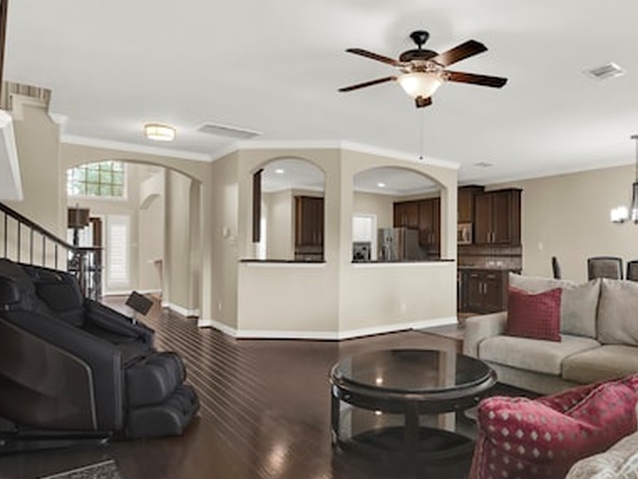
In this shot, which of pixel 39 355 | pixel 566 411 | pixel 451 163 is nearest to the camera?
pixel 566 411

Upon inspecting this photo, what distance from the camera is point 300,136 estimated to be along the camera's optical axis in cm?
583

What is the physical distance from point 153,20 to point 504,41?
2.18 meters

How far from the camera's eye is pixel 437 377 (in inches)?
99.5

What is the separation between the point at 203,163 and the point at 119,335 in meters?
3.70

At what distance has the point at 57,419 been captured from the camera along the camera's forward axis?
298cm

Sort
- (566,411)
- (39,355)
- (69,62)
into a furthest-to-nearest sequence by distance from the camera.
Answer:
(69,62) → (39,355) → (566,411)

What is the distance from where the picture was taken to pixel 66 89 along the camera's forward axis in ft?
14.8

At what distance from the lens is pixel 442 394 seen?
2.28 m

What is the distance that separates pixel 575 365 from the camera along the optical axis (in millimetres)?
2831

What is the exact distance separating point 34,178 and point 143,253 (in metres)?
6.97

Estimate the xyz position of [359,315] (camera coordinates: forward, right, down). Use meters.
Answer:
(6.10, 0.56, 0.99)

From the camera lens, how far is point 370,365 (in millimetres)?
2794

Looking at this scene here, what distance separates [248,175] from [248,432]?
386 cm

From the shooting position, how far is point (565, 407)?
1027mm

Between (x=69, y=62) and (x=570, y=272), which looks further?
(x=570, y=272)

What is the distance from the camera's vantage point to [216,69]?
3.81 m

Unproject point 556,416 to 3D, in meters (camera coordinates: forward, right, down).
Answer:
(0.86, 0.47, 0.35)

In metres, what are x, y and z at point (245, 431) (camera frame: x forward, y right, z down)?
(3.07, -0.44, 1.21)

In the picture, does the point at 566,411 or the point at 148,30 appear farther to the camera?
the point at 148,30

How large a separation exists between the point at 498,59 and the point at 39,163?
14.0 ft

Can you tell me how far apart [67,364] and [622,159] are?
7.06 metres
